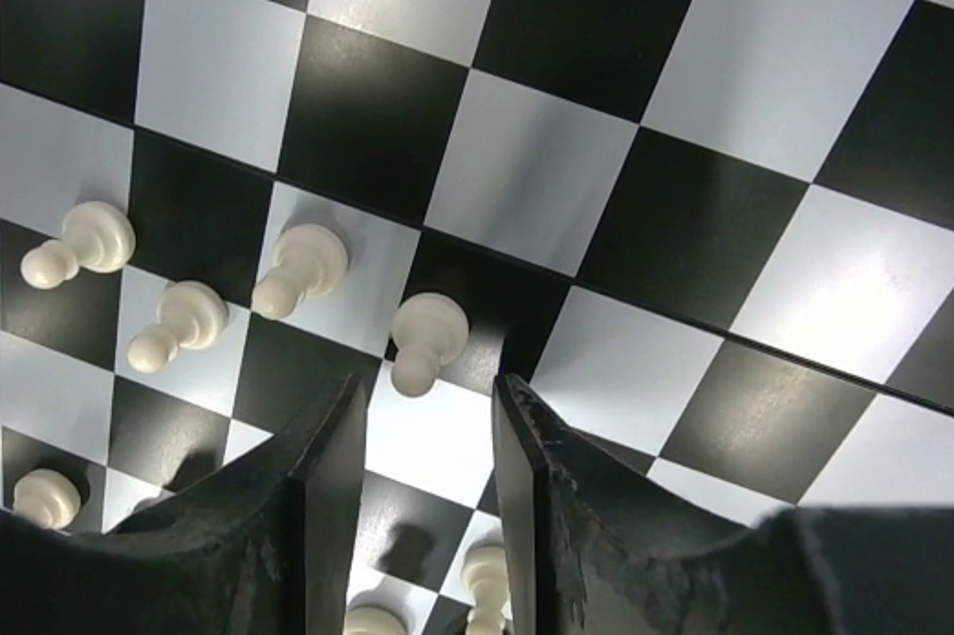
How far ahead, along the approach direction, is the white pawn at column 97, row 240 from the gripper fingers? Answer: 27 mm.
9 mm forward along the gripper axis — would that still leave it short of the board at column 691, row 149? Return a boolean. Answer: True
hmm, the white pawn at column 97, row 240... left of my hand or right? Answer: Left.
gripper to the board at column 691, row 149: go left or go right? Answer: Right.
